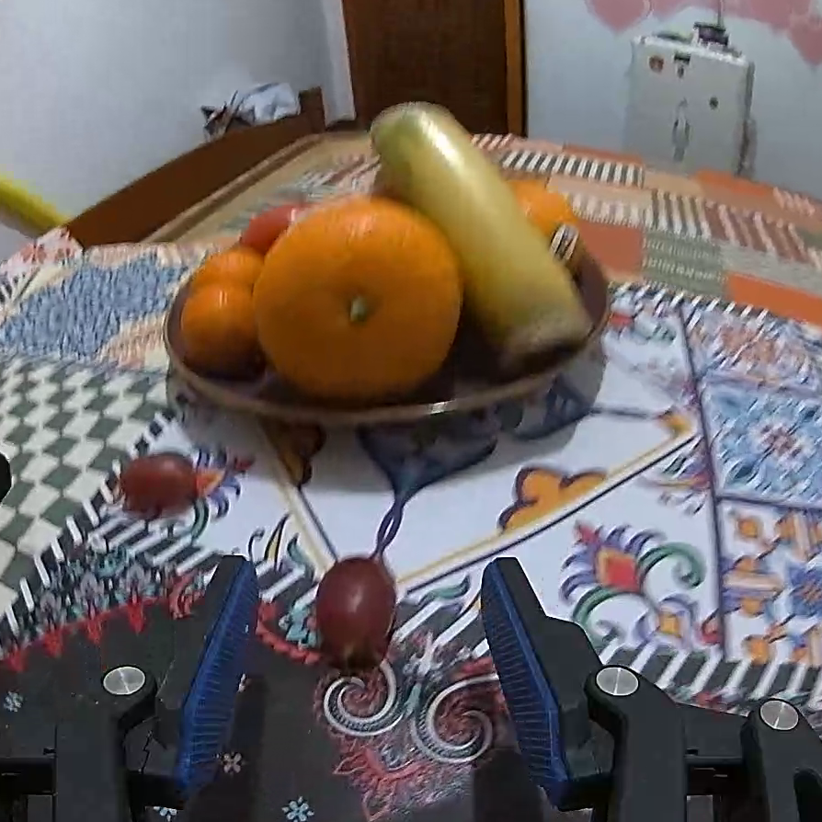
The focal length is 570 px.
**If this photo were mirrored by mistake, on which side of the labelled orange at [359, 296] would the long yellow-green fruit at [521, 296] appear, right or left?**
Left.

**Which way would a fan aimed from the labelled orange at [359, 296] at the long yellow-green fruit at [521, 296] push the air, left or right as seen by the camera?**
Right.

